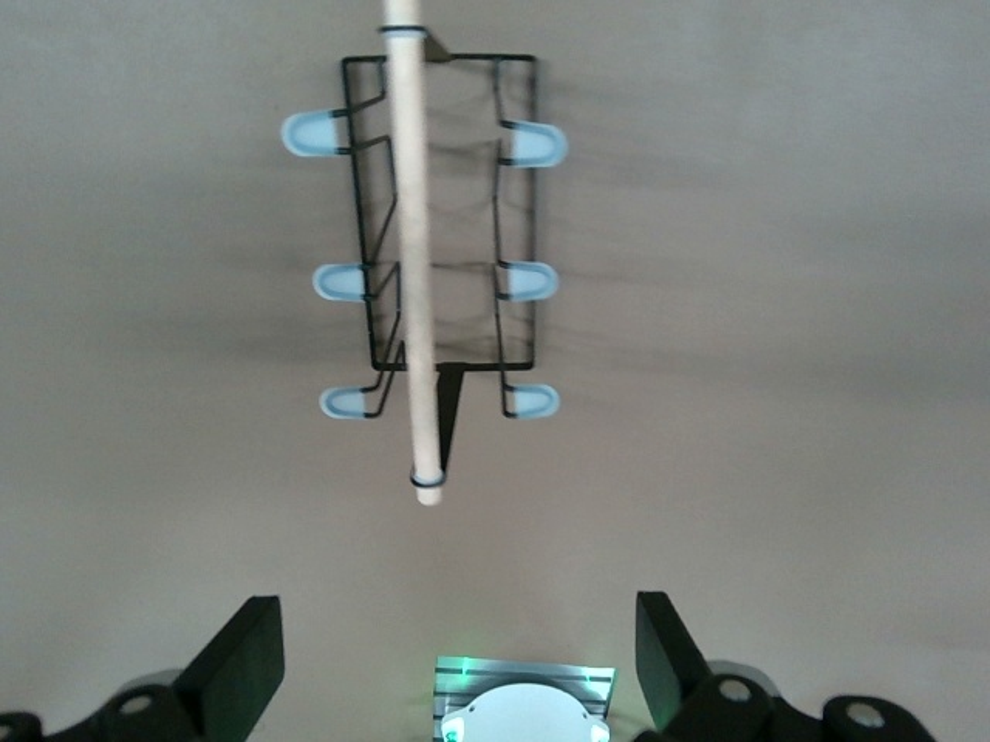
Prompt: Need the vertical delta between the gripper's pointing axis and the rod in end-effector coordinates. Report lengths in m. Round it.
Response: up: 0.19

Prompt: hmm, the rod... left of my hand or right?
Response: left

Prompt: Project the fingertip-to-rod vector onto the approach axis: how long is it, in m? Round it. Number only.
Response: 0.10

